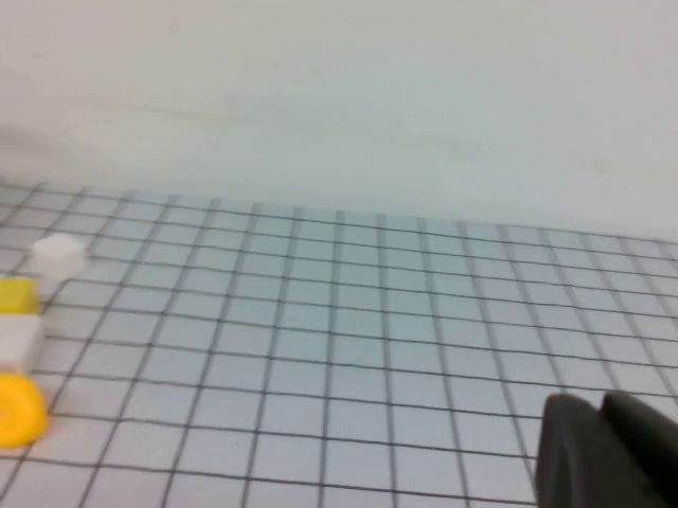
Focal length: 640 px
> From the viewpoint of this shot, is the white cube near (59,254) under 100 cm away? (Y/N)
Y.
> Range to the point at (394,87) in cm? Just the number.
70.2
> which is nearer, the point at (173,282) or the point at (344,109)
point at (173,282)
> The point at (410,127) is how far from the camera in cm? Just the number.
72.9
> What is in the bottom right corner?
It is a dark, blurry part that looks like the gripper's fingers.
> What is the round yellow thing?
It is a yellow ring-shaped object with a paler center, only partly in view.
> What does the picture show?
A pale surface marked with a dark grid in front of a plain white wall, with a few white and yellow objects at the left edge and a dark gripper part at the lower right.
